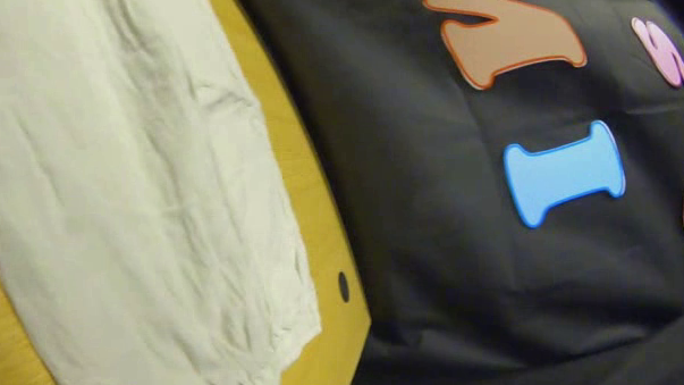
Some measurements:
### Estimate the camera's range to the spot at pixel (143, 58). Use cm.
22.5 cm

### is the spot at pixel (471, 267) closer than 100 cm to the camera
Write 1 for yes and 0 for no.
1

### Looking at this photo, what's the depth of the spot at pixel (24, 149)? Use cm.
12.1 cm

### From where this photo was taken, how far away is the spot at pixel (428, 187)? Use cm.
66.0 cm

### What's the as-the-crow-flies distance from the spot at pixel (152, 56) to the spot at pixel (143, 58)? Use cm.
0.8 cm

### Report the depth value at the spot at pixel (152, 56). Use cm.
23.1 cm

